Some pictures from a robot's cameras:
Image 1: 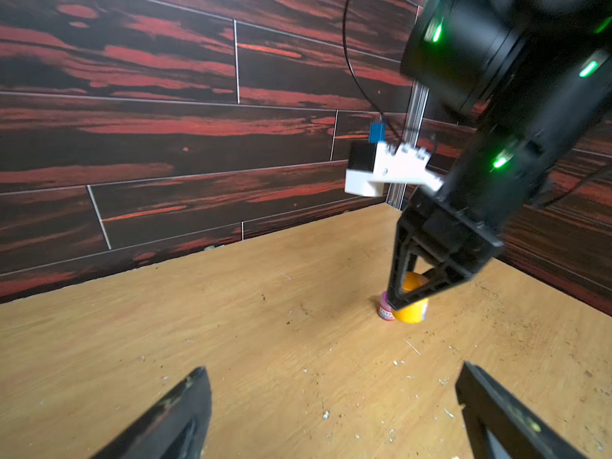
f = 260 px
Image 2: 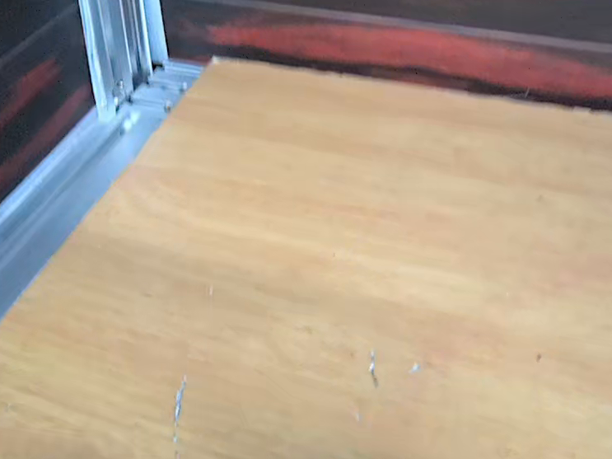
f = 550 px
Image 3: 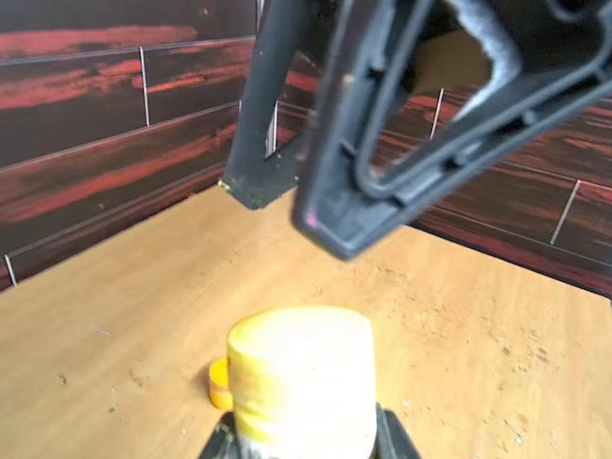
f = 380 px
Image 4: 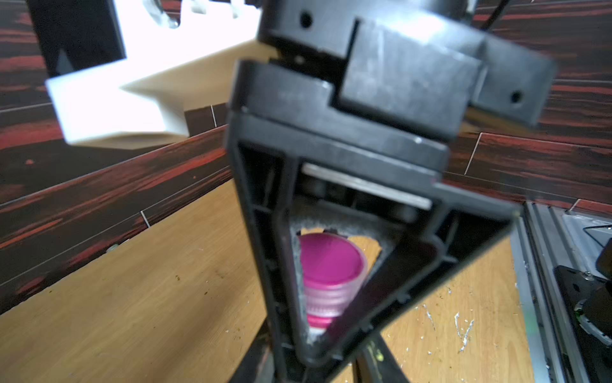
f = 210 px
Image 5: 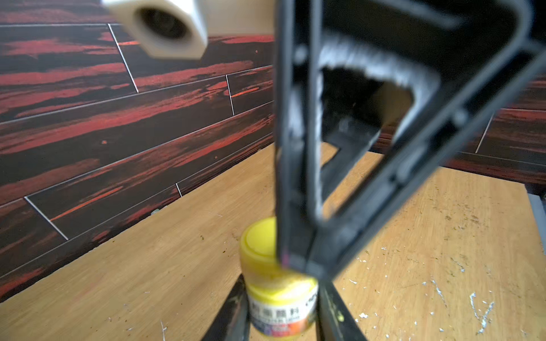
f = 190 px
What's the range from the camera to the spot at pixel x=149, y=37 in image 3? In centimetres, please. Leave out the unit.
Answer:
53.7
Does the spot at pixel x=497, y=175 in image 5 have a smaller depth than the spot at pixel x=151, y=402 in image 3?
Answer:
No
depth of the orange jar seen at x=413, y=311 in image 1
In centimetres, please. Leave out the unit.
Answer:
21.9
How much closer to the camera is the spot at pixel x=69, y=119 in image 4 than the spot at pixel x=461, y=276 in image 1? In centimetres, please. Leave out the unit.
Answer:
9.3
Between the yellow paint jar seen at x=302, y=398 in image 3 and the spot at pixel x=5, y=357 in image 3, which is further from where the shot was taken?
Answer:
spot at pixel x=5, y=357 in image 3
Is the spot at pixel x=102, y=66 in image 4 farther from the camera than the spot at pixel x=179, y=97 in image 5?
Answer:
No
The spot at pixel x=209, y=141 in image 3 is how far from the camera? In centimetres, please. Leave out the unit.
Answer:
72.4
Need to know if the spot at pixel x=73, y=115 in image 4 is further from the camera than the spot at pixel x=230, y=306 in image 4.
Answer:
No
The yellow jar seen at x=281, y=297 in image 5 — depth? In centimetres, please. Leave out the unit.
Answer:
6.8
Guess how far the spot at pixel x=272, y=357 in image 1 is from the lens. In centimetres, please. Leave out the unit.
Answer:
34.3
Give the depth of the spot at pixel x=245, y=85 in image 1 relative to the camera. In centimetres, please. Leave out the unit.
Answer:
45.6
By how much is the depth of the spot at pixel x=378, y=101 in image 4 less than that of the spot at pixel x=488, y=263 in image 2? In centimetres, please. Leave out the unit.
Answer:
24.8
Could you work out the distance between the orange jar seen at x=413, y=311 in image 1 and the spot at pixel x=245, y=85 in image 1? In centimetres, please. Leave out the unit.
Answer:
42.9
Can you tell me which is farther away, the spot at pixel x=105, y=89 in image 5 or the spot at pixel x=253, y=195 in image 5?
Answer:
spot at pixel x=253, y=195 in image 5
